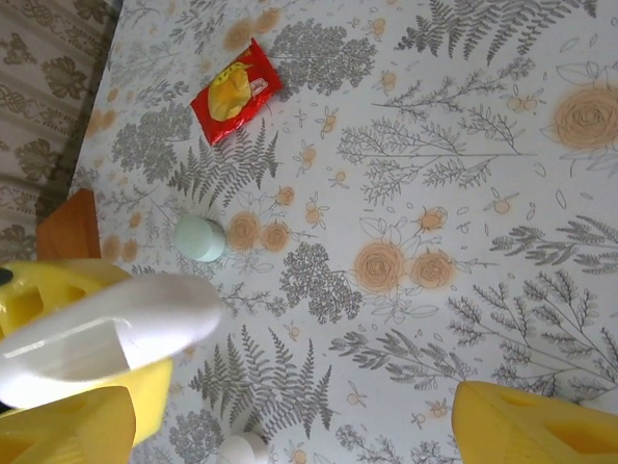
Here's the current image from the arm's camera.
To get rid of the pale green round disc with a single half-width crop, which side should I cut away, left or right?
left
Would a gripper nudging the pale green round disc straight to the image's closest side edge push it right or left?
left
